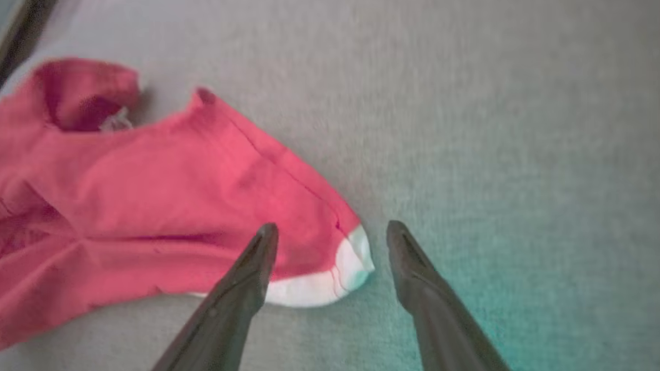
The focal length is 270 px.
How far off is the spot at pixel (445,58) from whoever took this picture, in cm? 13.0 centimetres
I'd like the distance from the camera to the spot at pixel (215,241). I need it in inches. 5.3 inches
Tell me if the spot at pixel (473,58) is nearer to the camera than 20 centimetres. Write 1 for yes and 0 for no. 1
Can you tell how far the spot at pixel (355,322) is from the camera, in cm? 10.9 centimetres
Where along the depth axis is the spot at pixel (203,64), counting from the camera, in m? 0.190 metres
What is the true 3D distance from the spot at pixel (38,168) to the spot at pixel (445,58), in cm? 22.4 centimetres
